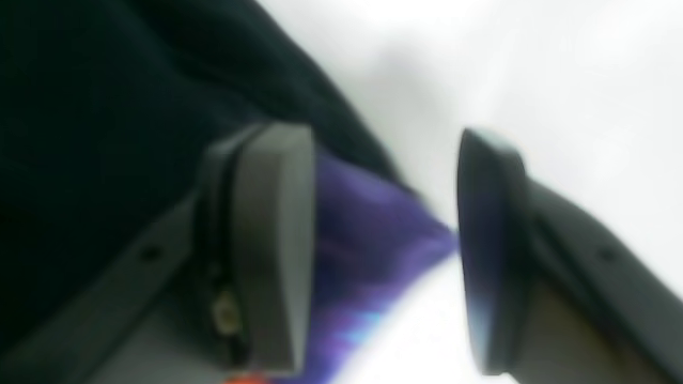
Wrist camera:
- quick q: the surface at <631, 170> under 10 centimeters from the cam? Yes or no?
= no
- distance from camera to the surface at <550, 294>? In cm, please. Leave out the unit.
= 7.8
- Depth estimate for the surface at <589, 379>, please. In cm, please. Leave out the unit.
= 7.1
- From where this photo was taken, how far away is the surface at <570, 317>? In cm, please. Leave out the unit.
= 7.4
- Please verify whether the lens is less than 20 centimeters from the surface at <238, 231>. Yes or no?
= yes
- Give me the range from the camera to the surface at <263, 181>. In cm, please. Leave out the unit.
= 9.0
